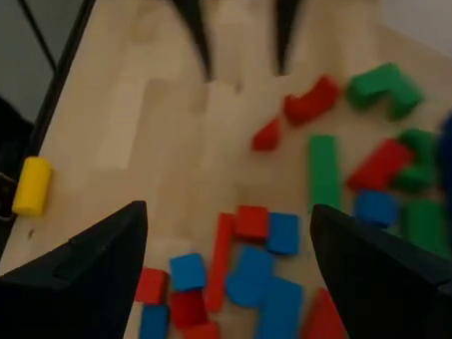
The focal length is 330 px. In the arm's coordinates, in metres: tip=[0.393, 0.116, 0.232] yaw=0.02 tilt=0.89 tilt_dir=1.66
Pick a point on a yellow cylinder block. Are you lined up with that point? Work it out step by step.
Yellow cylinder block: at (28, 205)
Where the gripper would land, going straight down: (230, 297)
Error right in the picture: about -0.211 m
Error up in the picture: about 0.092 m
Picture right, in the arm's axes = (cos(yaw), sin(yaw)) = (cos(0.02), sin(0.02)) = (1.000, 0.020)
Picture up, in the arm's axes = (-sin(yaw), cos(yaw)) = (-0.020, 1.000)
Move = error right * picture right + error up * picture up = -0.211 * (1.000, 0.020) + 0.092 * (-0.020, 1.000) = (-0.213, 0.088) m
New position = tip + move = (0.393, 0.116) + (-0.213, 0.088) = (0.180, 0.204) m
Length of the move = sqrt((-0.213)^2 + 0.088^2) = 0.230 m
Lined up (within 0.02 m)? 0.230 >= 0.02, so no
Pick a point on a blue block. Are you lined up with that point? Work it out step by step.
Blue block: at (188, 264)
Where the gripper would land, going straight down: (230, 297)
Error right in the picture: about -0.037 m
Error up in the picture: about 0.028 m
Picture right, in the arm's axes = (cos(yaw), sin(yaw)) = (cos(0.02), sin(0.02)) = (1.000, 0.020)
Picture up, in the arm's axes = (-sin(yaw), cos(yaw)) = (-0.020, 1.000)
Move = error right * picture right + error up * picture up = -0.037 * (1.000, 0.020) + 0.028 * (-0.020, 1.000) = (-0.038, 0.027) m
New position = tip + move = (0.393, 0.116) + (-0.038, 0.027) = (0.355, 0.143) m
Length of the move = sqrt((-0.038)^2 + 0.027^2) = 0.047 m
Lined up (within 0.02 m)? 0.047 >= 0.02, so no
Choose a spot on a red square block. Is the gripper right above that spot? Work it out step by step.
Red square block: at (154, 277)
Where the gripper would land, going straight down: (230, 297)
Error right in the picture: about -0.069 m
Error up in the picture: about 0.017 m
Picture right, in the arm's axes = (cos(yaw), sin(yaw)) = (cos(0.02), sin(0.02)) = (1.000, 0.020)
Picture up, in the arm's axes = (-sin(yaw), cos(yaw)) = (-0.020, 1.000)
Move = error right * picture right + error up * picture up = -0.069 * (1.000, 0.020) + 0.017 * (-0.020, 1.000) = (-0.069, 0.016) m
New position = tip + move = (0.393, 0.116) + (-0.069, 0.016) = (0.324, 0.132) m
Length of the move = sqrt((-0.069)^2 + 0.016^2) = 0.071 m
Lined up (within 0.02 m)? 0.071 >= 0.02, so no
